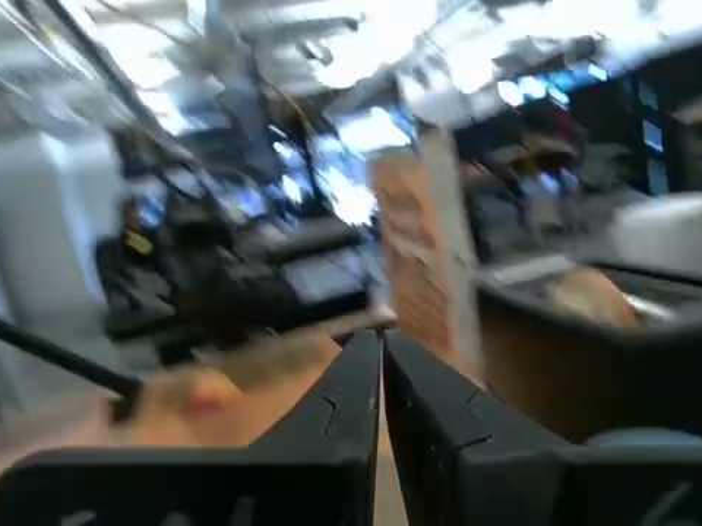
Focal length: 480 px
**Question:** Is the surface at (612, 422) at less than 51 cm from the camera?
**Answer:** Yep.

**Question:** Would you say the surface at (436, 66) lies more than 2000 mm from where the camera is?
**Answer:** Yep.

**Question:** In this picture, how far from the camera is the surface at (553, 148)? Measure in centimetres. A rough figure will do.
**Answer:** 407

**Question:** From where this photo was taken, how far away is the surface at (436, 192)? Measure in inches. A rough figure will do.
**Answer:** 22

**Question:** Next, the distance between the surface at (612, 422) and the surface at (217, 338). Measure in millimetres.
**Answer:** 561

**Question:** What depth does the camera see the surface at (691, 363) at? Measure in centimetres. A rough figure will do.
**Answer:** 27

